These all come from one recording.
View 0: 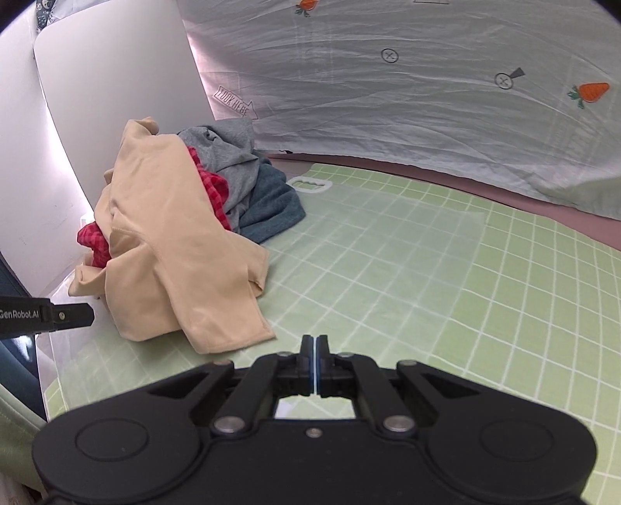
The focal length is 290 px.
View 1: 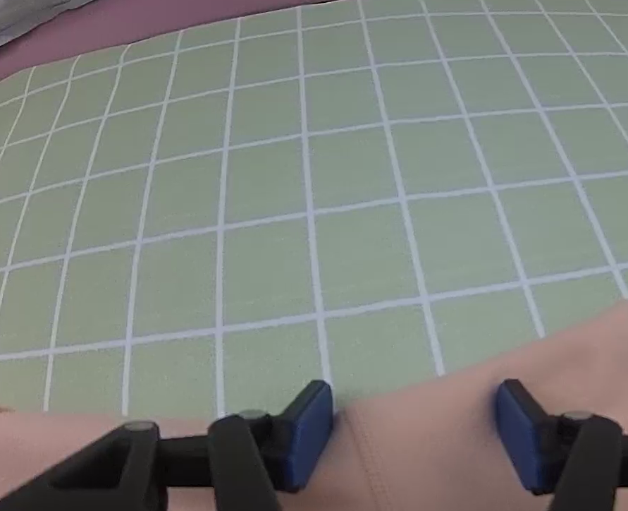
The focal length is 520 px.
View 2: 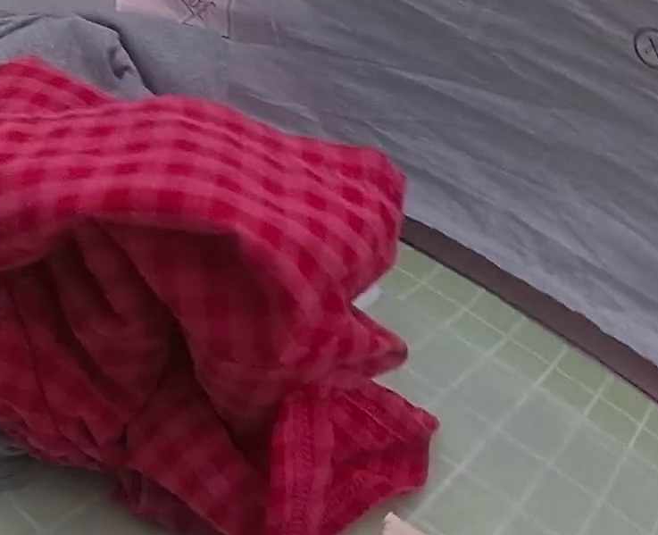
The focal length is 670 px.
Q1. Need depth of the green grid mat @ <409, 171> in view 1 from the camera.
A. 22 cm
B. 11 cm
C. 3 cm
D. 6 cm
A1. A

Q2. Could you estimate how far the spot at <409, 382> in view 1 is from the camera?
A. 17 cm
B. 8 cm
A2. A

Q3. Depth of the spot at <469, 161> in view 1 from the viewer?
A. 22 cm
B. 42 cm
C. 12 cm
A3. A

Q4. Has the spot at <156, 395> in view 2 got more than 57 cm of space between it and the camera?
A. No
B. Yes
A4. A

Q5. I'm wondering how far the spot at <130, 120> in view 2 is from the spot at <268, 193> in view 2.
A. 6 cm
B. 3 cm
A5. A

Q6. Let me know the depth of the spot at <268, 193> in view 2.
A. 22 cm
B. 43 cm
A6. A

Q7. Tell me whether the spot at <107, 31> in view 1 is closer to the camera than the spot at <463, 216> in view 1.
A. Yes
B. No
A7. B

